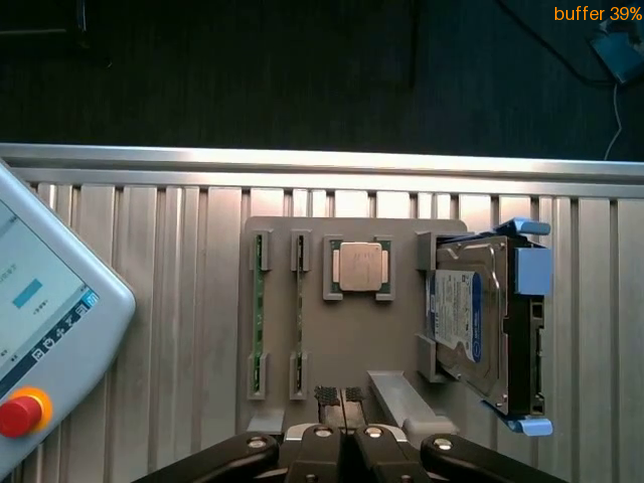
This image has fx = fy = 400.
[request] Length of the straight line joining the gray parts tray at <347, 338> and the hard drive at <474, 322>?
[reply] 0.134 m
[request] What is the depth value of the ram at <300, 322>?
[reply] 0.360 m
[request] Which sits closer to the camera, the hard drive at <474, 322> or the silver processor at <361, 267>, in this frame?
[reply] The hard drive
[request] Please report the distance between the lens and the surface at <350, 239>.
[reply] 0.369 m
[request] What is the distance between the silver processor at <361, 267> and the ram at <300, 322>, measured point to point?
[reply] 0.075 m
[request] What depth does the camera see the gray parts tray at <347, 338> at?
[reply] 0.365 m
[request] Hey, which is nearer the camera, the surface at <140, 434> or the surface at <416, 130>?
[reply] The surface at <140, 434>
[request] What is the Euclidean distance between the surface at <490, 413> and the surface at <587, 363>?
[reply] 0.107 m
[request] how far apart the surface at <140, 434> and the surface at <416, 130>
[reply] 1.126 m
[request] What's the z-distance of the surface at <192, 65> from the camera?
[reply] 1.222 m
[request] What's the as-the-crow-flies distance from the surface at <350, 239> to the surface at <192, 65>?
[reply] 1.104 m
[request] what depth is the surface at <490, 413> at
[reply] 0.376 m
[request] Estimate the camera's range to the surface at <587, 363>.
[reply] 0.381 m
